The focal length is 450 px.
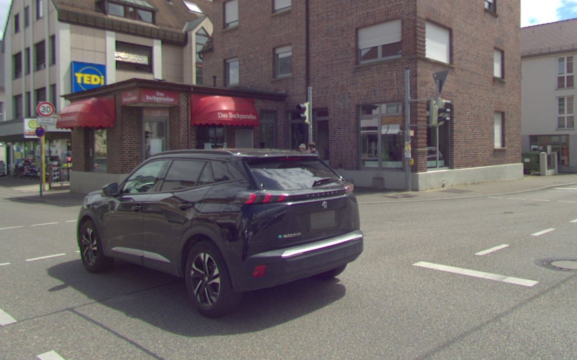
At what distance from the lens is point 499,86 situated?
20.2 m

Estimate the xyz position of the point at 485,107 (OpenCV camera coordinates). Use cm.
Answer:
(878, -312, 1915)

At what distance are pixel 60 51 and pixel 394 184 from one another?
2948cm

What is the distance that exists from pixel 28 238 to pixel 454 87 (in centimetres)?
1470

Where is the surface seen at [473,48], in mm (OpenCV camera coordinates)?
(7938, -5472, 18238)

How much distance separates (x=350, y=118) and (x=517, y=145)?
10482mm

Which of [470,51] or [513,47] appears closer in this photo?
[470,51]

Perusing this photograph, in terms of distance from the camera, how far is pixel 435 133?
16385 mm

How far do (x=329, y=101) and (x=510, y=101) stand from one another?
32.4 ft

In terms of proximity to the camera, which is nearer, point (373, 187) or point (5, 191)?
point (373, 187)

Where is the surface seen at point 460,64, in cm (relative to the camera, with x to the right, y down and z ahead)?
(700, -453, 1737)

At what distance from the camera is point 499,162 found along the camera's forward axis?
20.4 metres

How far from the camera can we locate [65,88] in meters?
28.7

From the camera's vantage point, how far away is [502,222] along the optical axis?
8.97m

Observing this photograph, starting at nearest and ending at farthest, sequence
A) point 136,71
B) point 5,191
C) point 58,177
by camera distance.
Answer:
point 5,191 < point 58,177 < point 136,71

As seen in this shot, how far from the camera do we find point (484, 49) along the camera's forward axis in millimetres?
19006

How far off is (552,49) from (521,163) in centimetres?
1116

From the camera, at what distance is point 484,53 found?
746 inches

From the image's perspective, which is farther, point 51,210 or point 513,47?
point 513,47

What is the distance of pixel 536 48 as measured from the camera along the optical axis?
96.2 feet

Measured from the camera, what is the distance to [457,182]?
17.2 metres

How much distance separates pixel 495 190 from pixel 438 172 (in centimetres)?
213

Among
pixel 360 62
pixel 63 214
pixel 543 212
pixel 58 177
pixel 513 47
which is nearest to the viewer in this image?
pixel 543 212
